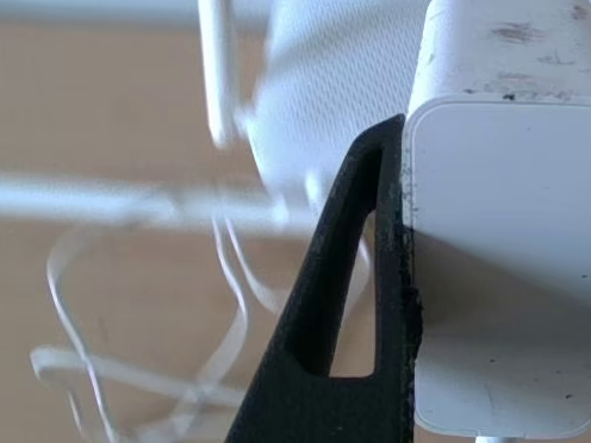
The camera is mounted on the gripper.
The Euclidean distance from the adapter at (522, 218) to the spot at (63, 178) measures thirty-four centimetres.
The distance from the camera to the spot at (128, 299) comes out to thirty-seven centimetres.
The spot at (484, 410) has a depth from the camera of twelve centimetres.
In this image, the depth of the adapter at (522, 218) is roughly ten centimetres.
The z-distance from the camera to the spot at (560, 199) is ten centimetres.
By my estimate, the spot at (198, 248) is thirty-seven centimetres from the camera.
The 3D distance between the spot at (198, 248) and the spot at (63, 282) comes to six centimetres.
